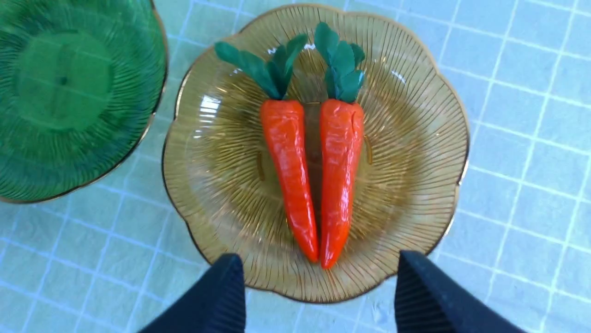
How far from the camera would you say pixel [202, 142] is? 14.5 in
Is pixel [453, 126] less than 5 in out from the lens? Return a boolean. false
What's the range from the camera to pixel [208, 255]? 13.4 in
